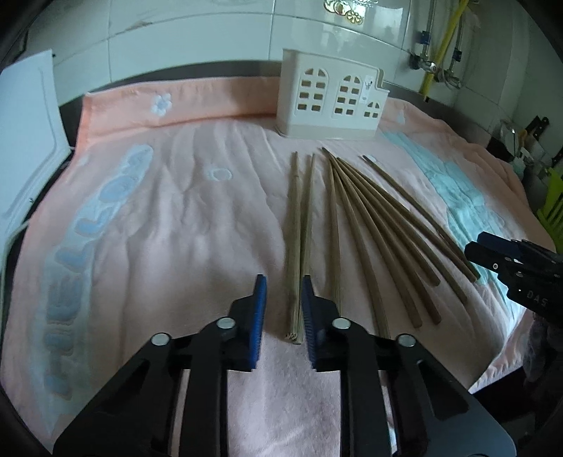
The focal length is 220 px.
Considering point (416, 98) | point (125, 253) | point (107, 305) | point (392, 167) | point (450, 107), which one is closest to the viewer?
point (107, 305)

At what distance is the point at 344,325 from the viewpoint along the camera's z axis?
7.6 centimetres

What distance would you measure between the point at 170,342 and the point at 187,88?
1.329ft

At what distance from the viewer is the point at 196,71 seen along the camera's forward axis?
29.9 cm

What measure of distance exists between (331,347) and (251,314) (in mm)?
36

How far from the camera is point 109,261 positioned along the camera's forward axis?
0.458ft

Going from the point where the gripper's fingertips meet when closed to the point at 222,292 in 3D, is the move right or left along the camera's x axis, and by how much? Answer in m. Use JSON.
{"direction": "left", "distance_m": 0.041}

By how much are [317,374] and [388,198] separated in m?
0.206

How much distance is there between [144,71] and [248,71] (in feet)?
0.694

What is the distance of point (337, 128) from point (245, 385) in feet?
1.186

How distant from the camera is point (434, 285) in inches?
6.20

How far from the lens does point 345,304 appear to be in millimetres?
143

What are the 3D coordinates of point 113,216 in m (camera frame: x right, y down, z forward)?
(-0.177, -0.012, 0.175)

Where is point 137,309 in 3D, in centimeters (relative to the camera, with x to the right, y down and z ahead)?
(-10.3, 5.7, 11.9)

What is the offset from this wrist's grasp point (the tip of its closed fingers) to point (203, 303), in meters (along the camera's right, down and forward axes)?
(-0.053, 0.016, 0.002)

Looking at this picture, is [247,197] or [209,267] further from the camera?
[247,197]

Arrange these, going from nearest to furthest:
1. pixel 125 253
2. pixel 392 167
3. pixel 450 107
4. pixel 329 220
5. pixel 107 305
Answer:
pixel 107 305 → pixel 125 253 → pixel 329 220 → pixel 392 167 → pixel 450 107

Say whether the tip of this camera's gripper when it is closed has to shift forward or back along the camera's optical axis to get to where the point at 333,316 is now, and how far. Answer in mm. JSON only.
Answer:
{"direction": "back", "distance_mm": 46}

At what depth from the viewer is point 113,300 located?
0.118 metres

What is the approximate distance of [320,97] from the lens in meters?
0.281

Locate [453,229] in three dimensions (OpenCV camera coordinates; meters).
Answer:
(0.220, 0.002, 0.218)

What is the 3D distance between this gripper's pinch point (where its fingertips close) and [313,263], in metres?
0.043

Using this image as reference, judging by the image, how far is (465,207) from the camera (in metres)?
0.251

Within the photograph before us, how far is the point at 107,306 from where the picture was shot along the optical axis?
0.114 metres

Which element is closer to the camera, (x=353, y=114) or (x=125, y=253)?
(x=125, y=253)

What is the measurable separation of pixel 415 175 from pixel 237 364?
0.351 meters

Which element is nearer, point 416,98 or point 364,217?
point 364,217
